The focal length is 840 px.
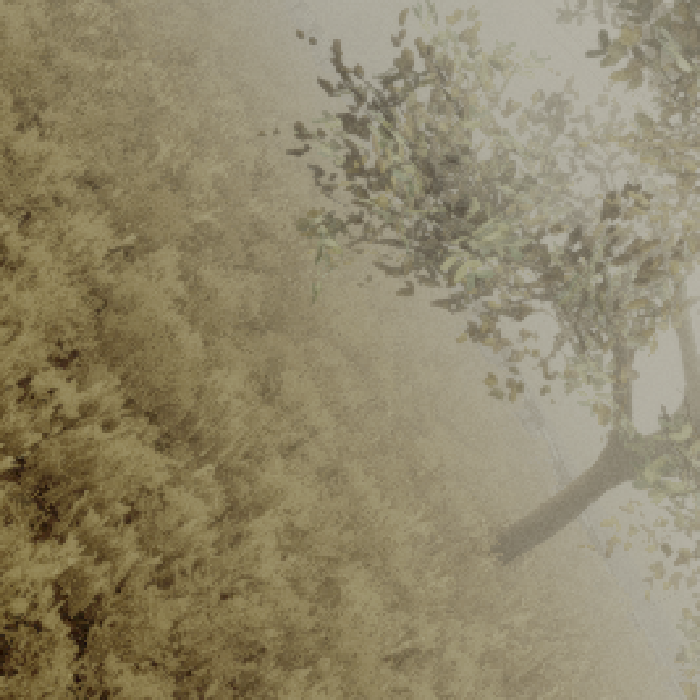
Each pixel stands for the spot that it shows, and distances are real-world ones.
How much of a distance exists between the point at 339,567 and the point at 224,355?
1.99 meters

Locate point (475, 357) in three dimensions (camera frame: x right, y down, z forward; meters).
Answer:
(3.12, 0.15, 21.12)

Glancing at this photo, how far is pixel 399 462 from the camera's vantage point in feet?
31.4

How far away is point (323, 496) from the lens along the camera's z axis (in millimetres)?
7533

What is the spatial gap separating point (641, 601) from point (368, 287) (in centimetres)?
1330

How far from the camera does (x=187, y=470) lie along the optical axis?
6.13m

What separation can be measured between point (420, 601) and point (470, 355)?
13177 millimetres

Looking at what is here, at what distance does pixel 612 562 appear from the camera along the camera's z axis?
23.1 metres

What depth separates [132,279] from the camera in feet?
20.5

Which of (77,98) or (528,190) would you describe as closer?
(77,98)

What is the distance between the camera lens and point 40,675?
377cm

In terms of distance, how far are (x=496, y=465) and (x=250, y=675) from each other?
10941mm

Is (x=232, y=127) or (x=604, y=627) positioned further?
(x=604, y=627)

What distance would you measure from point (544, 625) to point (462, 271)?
639 cm

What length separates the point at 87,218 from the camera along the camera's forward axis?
6.11 m

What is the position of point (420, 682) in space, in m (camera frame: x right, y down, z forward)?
(0.62, 2.96, 7.68)

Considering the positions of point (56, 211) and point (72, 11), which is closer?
point (56, 211)

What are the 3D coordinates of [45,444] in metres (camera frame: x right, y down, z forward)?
(-1.72, 0.52, 4.71)

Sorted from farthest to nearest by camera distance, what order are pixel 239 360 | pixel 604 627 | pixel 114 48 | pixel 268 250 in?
pixel 604 627 > pixel 268 250 > pixel 114 48 > pixel 239 360

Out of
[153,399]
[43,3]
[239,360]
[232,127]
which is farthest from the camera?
[232,127]

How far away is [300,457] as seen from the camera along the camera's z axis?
7969 mm

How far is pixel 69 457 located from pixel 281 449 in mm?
3271

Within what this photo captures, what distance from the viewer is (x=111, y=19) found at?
31.9ft
